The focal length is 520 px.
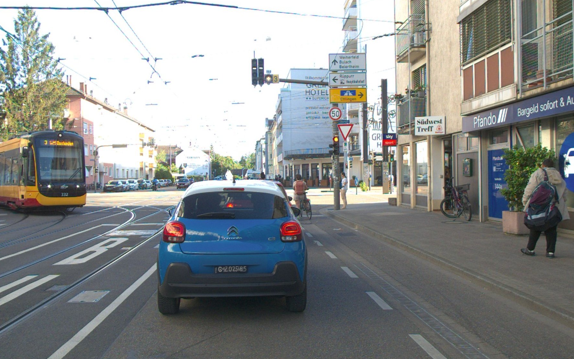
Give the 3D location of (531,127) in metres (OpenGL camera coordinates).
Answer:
(5.93, 1.21, -12.56)

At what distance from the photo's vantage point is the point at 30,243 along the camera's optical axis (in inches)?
492

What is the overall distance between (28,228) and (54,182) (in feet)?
20.3

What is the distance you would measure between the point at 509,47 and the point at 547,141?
90.1 inches

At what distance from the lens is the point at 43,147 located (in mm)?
22048

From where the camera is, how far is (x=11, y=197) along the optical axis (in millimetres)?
24721

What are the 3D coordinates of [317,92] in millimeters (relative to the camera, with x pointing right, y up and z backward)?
(4306, 11852, -74270)

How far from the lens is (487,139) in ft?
48.4

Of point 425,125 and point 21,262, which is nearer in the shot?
point 21,262

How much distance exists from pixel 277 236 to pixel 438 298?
2484 millimetres

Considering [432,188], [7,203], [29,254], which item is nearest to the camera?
[29,254]

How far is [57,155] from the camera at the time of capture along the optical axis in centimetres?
2262

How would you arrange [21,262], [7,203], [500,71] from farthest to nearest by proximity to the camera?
[7,203], [500,71], [21,262]

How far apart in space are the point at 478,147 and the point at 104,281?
37.8 feet

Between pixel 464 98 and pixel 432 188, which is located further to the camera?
pixel 432 188

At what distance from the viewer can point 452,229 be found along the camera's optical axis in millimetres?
12945

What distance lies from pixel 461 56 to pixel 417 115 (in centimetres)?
473

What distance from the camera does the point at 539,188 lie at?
851 cm

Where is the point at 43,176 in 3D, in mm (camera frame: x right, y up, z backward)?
(-10452, 127, -22367)

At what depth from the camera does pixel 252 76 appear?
22.9 metres

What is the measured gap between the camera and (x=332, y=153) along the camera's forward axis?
245 ft

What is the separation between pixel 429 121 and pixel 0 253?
13226 mm
